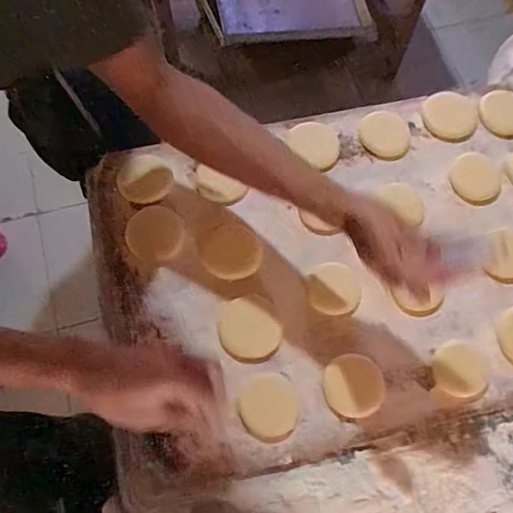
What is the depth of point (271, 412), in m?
0.55
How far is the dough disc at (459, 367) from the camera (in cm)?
57.4
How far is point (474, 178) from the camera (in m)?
0.66
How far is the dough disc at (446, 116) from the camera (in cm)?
69.8
